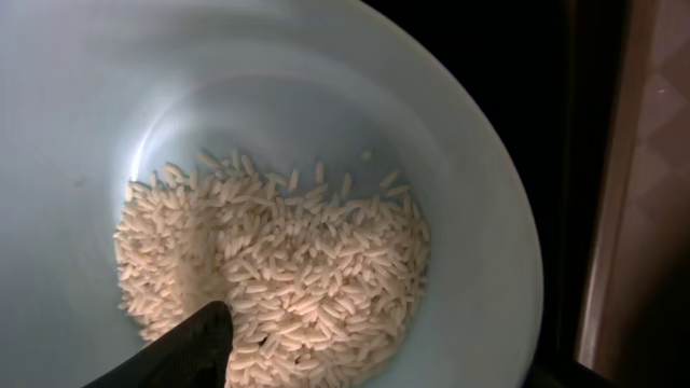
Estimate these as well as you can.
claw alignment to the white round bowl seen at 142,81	5.5 cm to the left; 5.8 cm up.
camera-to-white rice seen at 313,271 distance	9.6 cm.
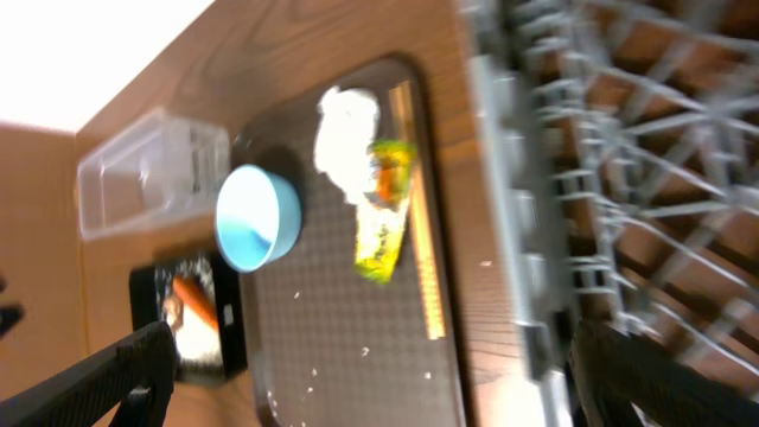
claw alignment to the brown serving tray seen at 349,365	3.0 cm to the left; 25.2 cm down.
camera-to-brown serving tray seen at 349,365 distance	41.4 cm.
